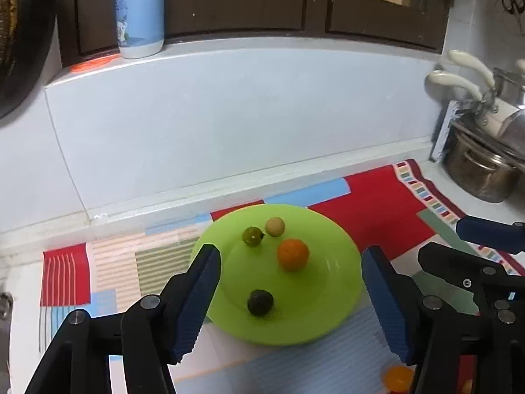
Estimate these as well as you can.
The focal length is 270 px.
> The large orange at 293,251 less wide than 6 centimeters?
[A] No
[B] Yes
[B] Yes
> How far does the green plate at 315,297 lie from the point of view of this shot?
[A] 52.7 centimeters
[B] 30.4 centimeters
[C] 91.2 centimeters
[D] 157.8 centimeters
[B] 30.4 centimeters
